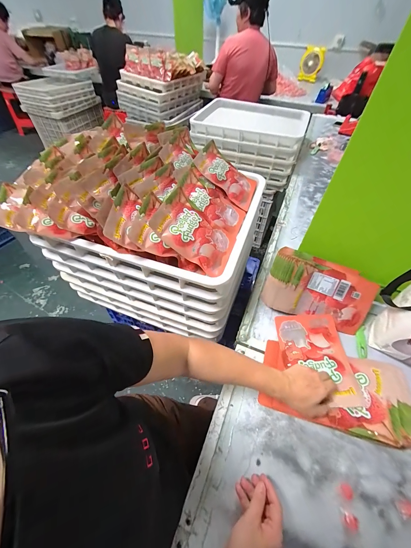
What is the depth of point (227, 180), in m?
0.69
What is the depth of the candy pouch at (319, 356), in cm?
54.8
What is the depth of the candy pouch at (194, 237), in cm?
55.6
